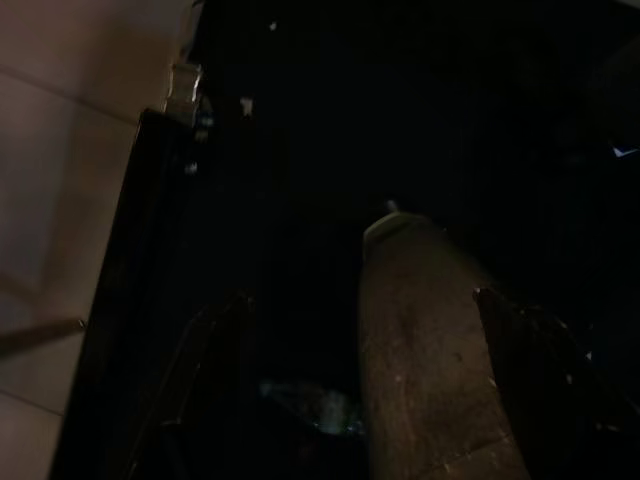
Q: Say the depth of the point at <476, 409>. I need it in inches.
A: 3.7
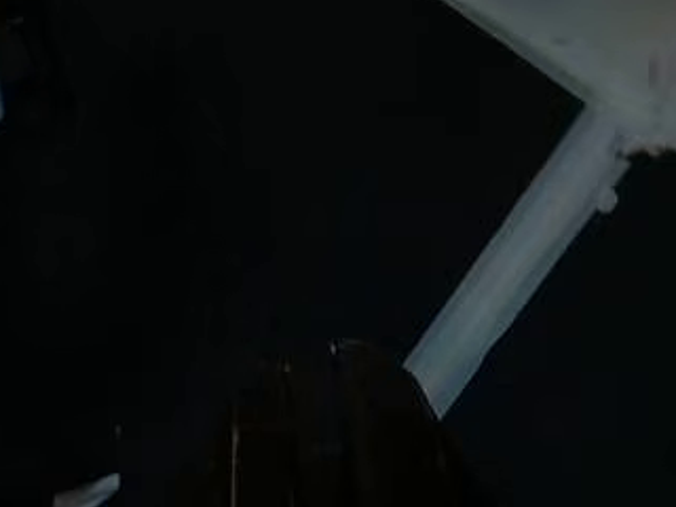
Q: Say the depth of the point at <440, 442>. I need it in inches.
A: 3.3
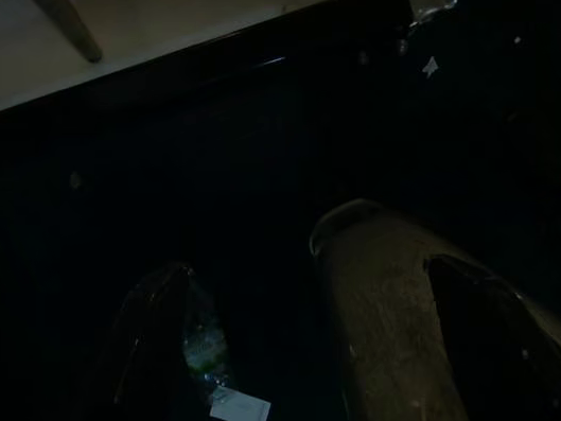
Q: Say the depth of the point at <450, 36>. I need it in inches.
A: 13.2
